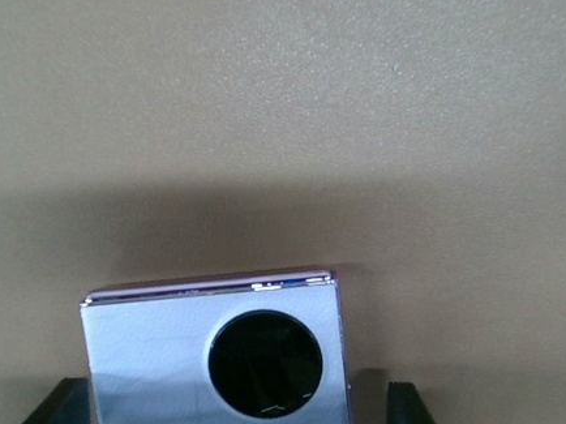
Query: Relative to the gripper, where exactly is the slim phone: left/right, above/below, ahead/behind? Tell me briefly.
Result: Should be 0.4 cm left, 1.4 cm up and 2.2 cm back.
